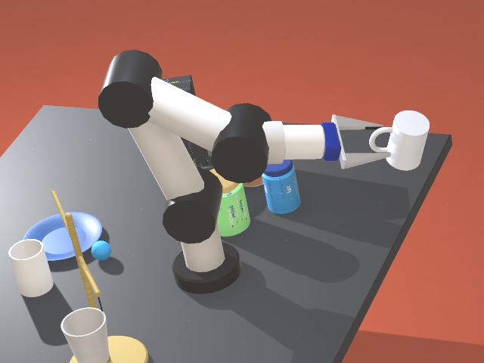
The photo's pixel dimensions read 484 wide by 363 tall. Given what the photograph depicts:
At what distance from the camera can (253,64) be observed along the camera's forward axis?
18.089ft

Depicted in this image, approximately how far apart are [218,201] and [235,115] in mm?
244

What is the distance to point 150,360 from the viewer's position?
3392 millimetres

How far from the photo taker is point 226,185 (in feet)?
11.852

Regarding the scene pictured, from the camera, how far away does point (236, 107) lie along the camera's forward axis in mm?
3320

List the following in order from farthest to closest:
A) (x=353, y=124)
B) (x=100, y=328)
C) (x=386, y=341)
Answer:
(x=386, y=341) → (x=353, y=124) → (x=100, y=328)

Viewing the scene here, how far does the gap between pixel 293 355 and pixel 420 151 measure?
0.440 meters

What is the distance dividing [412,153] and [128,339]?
2.085 feet

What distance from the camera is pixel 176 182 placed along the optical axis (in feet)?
11.220

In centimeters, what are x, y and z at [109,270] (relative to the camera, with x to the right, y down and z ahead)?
(-26.5, 17.7, 365.1)

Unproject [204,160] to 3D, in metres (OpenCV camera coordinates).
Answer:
(-0.079, -0.044, 3.870)

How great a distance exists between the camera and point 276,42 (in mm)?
5600

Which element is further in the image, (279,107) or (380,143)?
(279,107)

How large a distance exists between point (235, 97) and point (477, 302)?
1.258 meters

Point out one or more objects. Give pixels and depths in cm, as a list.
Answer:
- ball (100, 250): 365.7 cm

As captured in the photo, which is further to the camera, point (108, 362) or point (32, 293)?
point (32, 293)

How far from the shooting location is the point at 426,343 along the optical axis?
14.114 feet

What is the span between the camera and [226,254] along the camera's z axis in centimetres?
356.8
